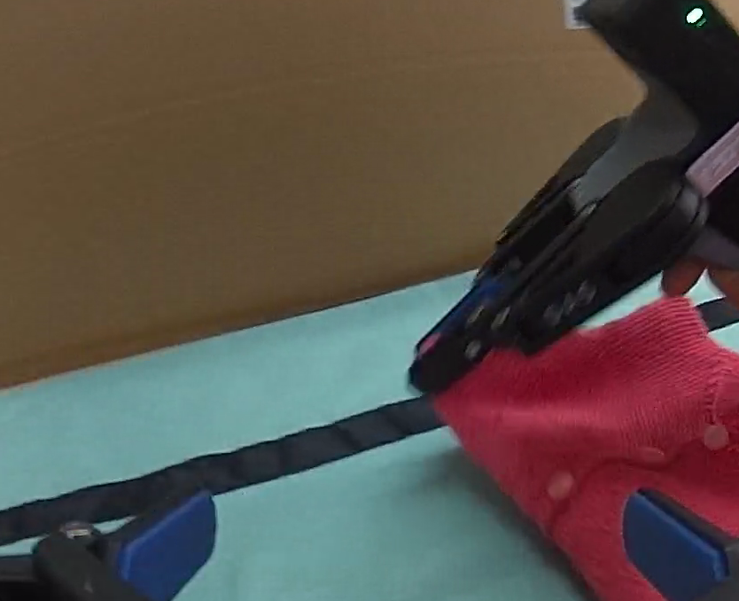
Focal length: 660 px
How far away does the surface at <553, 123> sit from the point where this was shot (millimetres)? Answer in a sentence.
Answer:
The surface at <553, 123> is at a depth of 531 millimeters.
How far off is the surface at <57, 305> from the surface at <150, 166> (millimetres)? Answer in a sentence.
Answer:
The Euclidean distance from the surface at <150, 166> to the surface at <57, 305> measures 122 millimeters.
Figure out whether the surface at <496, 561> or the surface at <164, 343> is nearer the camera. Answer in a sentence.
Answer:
When the surface at <164, 343> and the surface at <496, 561> are compared by distance to the camera, the closer is the surface at <496, 561>.
